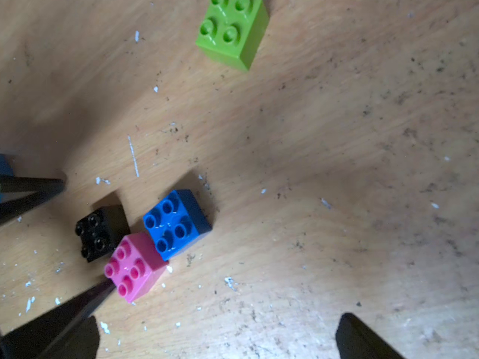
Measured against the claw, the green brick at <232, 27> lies right.
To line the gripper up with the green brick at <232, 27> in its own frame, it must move 10 centimetres up.
